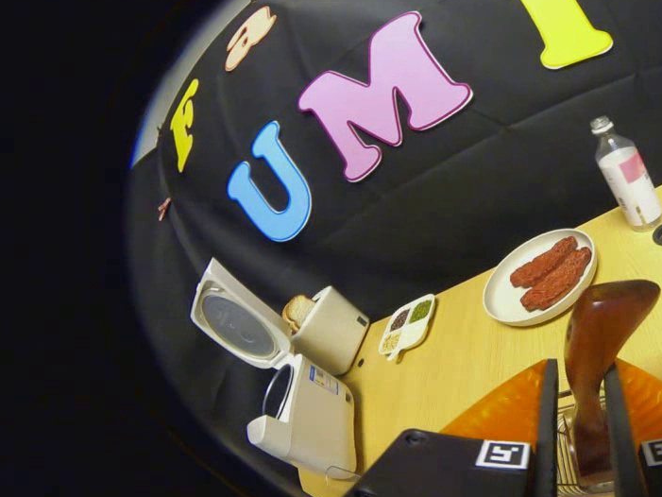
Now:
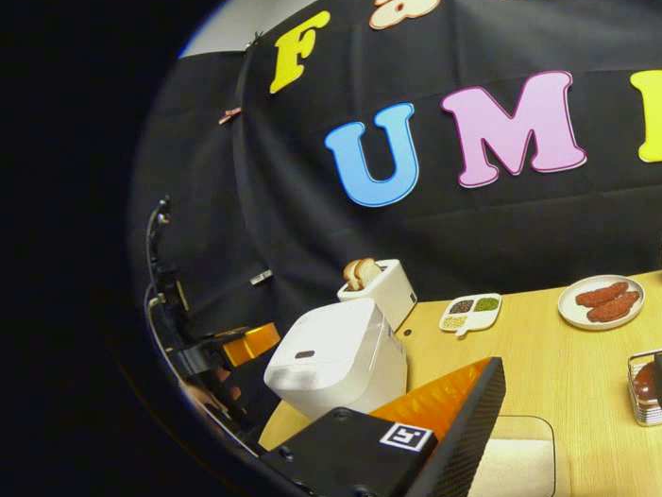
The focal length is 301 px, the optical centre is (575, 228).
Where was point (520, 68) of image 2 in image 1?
[363, 30]
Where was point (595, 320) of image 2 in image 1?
[532, 309]
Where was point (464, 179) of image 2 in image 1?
[350, 174]
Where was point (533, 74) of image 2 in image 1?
[376, 30]
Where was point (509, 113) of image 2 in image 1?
[364, 82]
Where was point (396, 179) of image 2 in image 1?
[294, 203]
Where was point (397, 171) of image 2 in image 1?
[291, 194]
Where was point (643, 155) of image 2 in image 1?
[549, 63]
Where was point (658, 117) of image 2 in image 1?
[552, 15]
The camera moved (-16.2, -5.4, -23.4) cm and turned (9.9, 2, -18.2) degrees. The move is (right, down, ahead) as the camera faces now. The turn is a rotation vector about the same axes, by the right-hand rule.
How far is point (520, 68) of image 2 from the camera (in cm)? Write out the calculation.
In image 1: (363, 30)
Lens distortion: too large to triangulate
Depth ~ 69.6 cm
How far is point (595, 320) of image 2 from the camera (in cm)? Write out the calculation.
In image 1: (532, 309)
Lens distortion: too large to triangulate
Depth ~ 60.9 cm
